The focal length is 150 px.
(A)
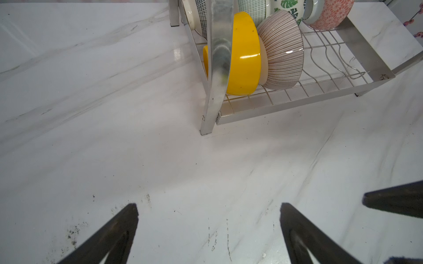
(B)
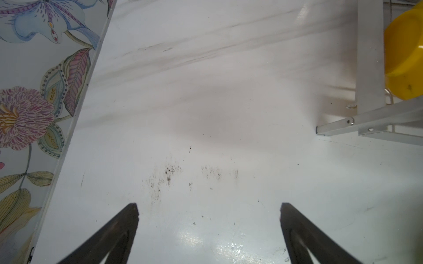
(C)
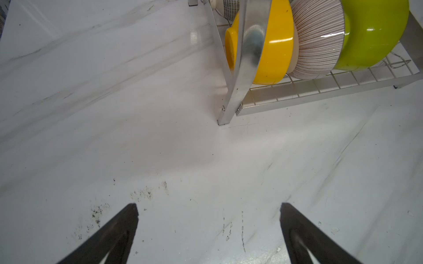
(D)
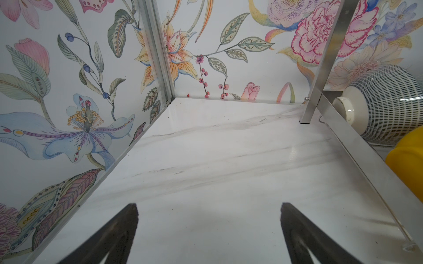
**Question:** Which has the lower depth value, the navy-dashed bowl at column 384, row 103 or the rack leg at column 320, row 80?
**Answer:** the navy-dashed bowl

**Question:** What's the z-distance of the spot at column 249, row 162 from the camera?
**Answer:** 267 millimetres

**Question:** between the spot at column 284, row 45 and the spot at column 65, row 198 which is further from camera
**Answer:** the spot at column 284, row 45

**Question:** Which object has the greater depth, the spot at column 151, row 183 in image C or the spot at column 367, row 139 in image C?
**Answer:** the spot at column 367, row 139 in image C

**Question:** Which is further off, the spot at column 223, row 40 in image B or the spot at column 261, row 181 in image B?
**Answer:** the spot at column 223, row 40 in image B

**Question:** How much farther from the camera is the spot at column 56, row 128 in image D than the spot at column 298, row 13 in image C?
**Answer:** 57 millimetres

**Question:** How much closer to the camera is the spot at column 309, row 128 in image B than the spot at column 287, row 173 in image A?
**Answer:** 53 millimetres

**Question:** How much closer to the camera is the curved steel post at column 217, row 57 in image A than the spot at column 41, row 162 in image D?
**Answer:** 97 millimetres

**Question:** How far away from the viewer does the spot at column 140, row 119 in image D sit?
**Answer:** 429 millimetres

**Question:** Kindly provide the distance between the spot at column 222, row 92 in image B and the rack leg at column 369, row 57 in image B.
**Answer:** 171 millimetres

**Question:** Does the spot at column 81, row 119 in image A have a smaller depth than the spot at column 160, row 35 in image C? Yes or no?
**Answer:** yes

